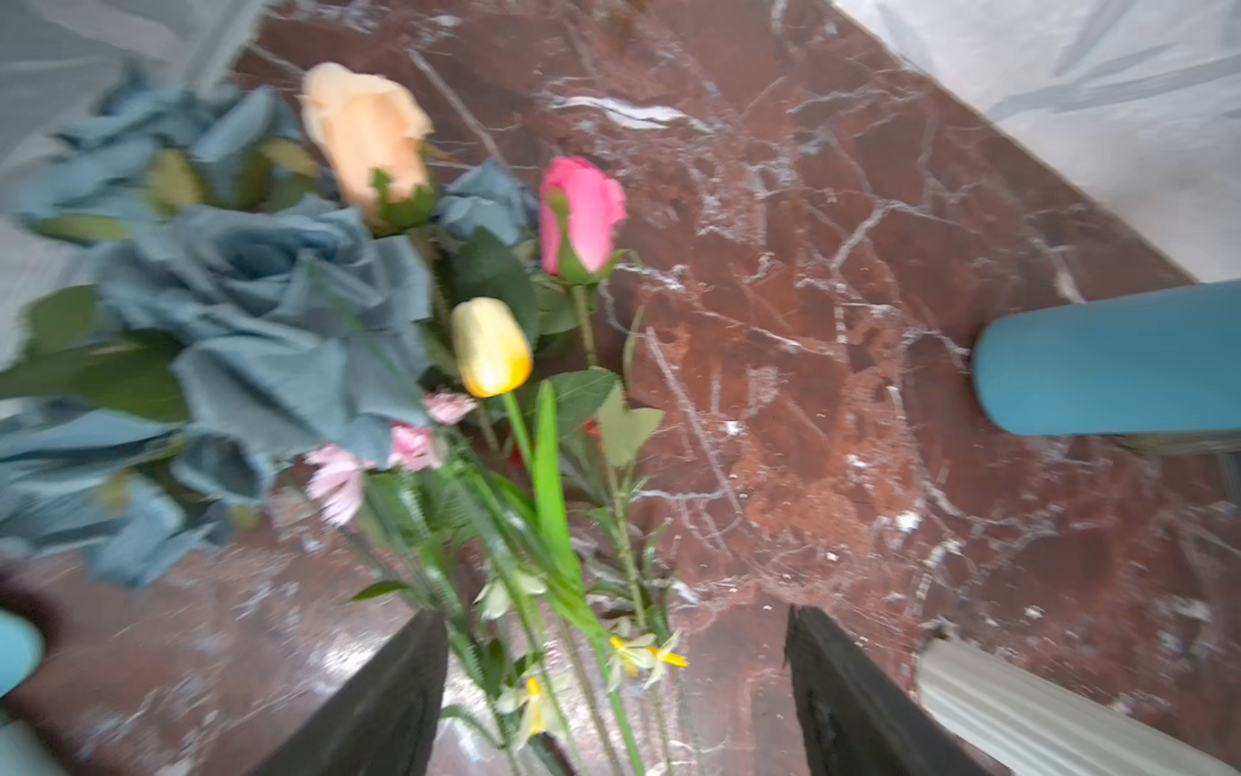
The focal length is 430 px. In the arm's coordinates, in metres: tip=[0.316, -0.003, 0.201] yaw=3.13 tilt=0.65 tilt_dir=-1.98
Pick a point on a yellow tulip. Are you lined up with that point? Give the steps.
Yellow tulip: pixel (488, 341)
Where the gripper would land, going straight down: (545, 523)
Gap right in the image ≈ -0.029 m
Gap up in the image ≈ 0.083 m
Image right, in the arm's axes = (cos(yaw), sin(yaw)) = (cos(3.13), sin(3.13)) = (-1.000, 0.012)
Image up, in the arm's axes = (-sin(yaw), cos(yaw)) = (-0.012, -1.000)
Move = gap right · image right + gap up · image up = -0.029 · (-1.000, 0.012) + 0.083 · (-0.012, -1.000) = (0.028, -0.083) m
Target = tip + move = (0.316, -0.003) + (0.028, -0.083) = (0.344, -0.086) m
Length of the move = √(0.028² + (-0.083)²) = 0.088 m
Lined up (within 0.02 m)? 0.088 ≥ 0.02, so no
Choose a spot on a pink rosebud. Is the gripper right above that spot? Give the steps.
Pink rosebud: pixel (592, 192)
Where the gripper would land, going straight down: (545, 523)
Gap right in the image ≈ 0.018 m
Gap up in the image ≈ 0.155 m
Image right, in the arm's axes = (cos(yaw), sin(yaw)) = (cos(3.13), sin(3.13)) = (-1.000, 0.012)
Image up, in the arm's axes = (-sin(yaw), cos(yaw)) = (-0.012, -1.000)
Move = gap right · image right + gap up · image up = 0.018 · (-1.000, 0.012) + 0.155 · (-0.012, -1.000) = (-0.020, -0.155) m
Target = tip + move = (0.316, -0.003) + (-0.020, -0.155) = (0.296, -0.158) m
Length of the move = √((-0.020)² + (-0.155)²) = 0.156 m
Lined up (within 0.02 m)? 0.156 ≥ 0.02, so no
